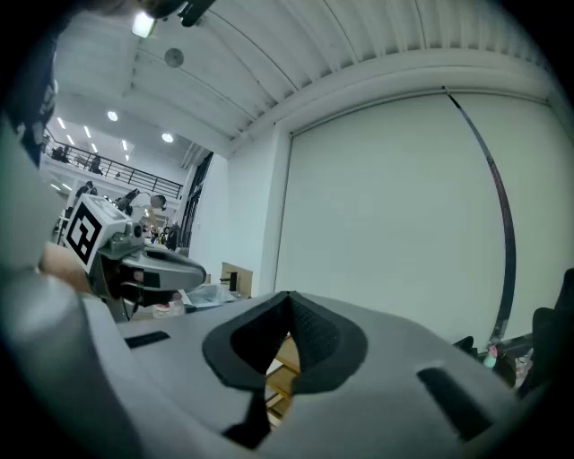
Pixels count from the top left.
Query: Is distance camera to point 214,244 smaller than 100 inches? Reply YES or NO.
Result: YES.
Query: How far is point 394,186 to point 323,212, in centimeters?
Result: That's roughly 54.5 centimeters.
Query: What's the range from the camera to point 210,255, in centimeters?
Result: 168.4 centimeters.
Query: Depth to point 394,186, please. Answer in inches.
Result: About 30.0 inches.
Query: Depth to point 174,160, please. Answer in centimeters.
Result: Its depth is about 497.8 centimeters.
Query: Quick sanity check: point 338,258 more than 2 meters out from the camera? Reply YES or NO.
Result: NO.
